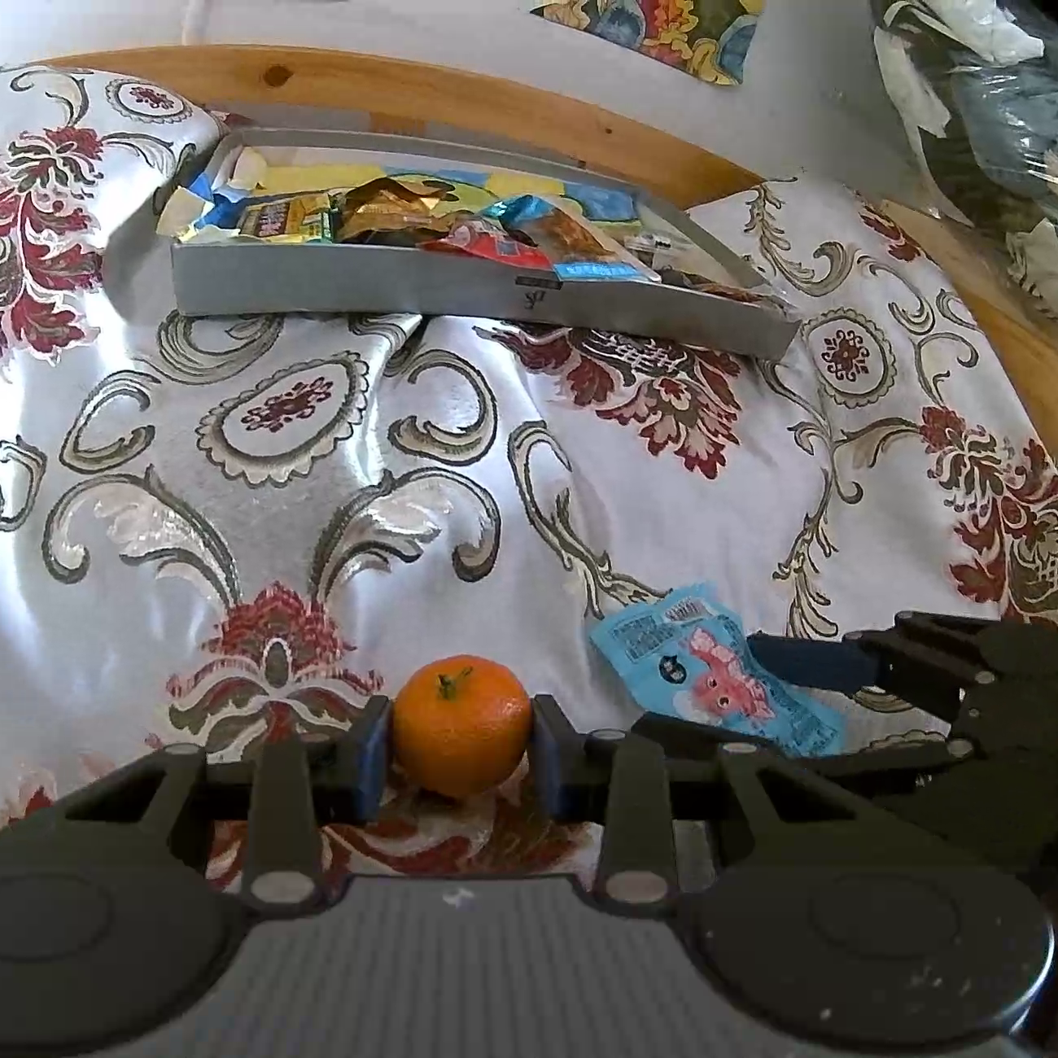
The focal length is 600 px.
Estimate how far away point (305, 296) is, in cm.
24.9
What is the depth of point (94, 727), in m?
0.141
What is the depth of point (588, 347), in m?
0.279
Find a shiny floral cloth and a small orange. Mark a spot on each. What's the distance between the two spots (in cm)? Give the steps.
Shiny floral cloth: at (105, 526), depth: about 17.5 cm
Small orange: at (462, 718), depth: about 13.3 cm
Gap in the image plane: about 12.7 cm
Depth gap = 17.5 - 13.3 = 4.2 cm
Distance = sqrt(gap in the image plane^2 + depth gap^2) = sqrt(12.7^2 + 4.2^2) = 13.4 cm
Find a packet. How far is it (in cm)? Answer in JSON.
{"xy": [679, 652], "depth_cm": 20.0}
